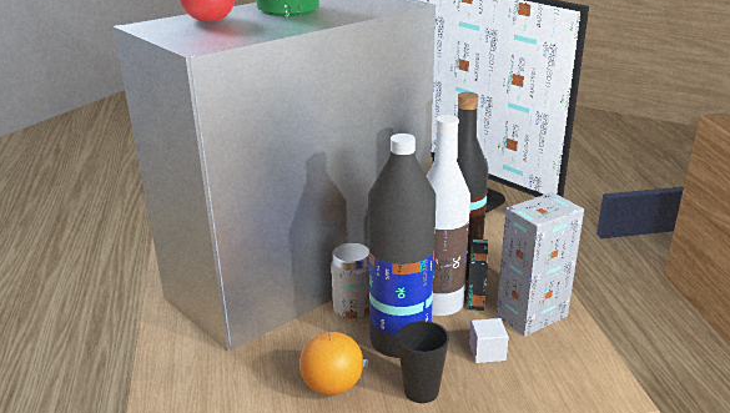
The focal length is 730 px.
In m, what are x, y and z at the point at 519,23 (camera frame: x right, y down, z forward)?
(0.248, -0.294, 1.173)

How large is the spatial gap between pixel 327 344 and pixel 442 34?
0.634 metres

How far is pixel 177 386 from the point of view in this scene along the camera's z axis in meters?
0.975

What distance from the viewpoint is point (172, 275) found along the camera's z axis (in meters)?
1.093

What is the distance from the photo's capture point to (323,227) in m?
1.074

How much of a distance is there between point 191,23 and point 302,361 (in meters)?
0.458

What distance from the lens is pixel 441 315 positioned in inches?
43.21

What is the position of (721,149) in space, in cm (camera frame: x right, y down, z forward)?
(119.2, -19.3, 237.6)

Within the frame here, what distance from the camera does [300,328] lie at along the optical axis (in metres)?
1.078

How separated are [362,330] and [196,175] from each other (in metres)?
0.334

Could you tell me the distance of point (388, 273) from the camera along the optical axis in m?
0.952

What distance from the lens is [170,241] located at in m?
1.057

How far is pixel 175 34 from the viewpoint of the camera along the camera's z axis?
929 mm

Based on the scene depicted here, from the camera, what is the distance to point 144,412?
0.933 meters

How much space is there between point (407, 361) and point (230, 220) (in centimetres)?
29.0

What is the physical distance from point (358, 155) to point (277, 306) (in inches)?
9.77

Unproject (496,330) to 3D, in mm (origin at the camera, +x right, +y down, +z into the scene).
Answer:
(180, 170, 994)
